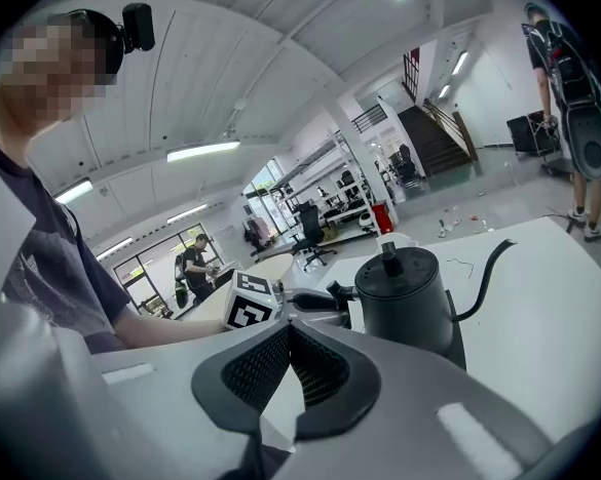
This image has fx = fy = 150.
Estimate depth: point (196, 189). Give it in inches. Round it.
Estimated at 134 in.
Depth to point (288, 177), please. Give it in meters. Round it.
That's 3.33 m.
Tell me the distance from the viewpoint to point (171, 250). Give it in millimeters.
Estimated at 3960 mm.
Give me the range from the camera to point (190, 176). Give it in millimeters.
Maybe 2741 mm.
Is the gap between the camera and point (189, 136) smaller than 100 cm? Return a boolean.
False
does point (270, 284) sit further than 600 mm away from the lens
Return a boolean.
False
